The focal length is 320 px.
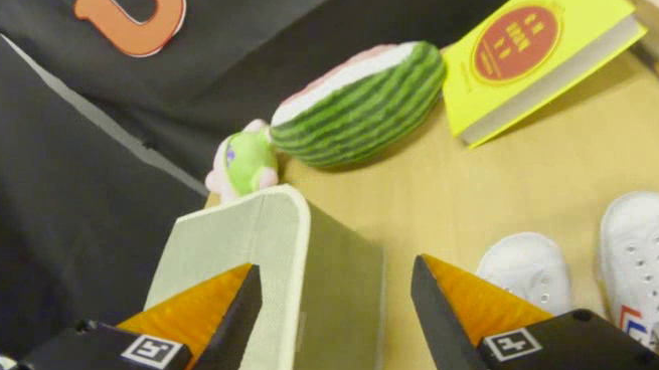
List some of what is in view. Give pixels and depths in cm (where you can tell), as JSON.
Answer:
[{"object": "pale grey-green fabric storage box", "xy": [294, 308]}, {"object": "yellow book", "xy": [535, 51], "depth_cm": 28.8}, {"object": "watermelon-slice plush", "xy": [365, 106], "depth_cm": 39.6}, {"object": "wooden table", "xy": [586, 167], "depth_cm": 27.0}]

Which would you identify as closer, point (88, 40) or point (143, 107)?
point (88, 40)

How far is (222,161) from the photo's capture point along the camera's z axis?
1.838ft

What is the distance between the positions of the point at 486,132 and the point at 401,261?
0.210m

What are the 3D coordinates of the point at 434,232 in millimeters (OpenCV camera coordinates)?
(120, 67, 362)

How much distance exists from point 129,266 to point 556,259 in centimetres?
102.8

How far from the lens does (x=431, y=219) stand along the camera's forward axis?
1.232ft

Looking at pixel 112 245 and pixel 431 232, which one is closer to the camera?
pixel 431 232

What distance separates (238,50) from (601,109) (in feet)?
2.206

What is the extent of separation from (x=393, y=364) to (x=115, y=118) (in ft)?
3.347

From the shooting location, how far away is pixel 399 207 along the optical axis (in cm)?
41.5

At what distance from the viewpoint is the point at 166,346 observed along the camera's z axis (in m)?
0.073

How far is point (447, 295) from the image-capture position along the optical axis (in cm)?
11.2

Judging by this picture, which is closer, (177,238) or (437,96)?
(177,238)

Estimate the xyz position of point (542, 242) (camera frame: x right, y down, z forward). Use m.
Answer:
(0.209, 0.077, 0.267)

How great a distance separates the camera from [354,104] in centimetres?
39.6

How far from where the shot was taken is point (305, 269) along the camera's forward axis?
0.775ft

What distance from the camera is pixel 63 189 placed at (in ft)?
2.311
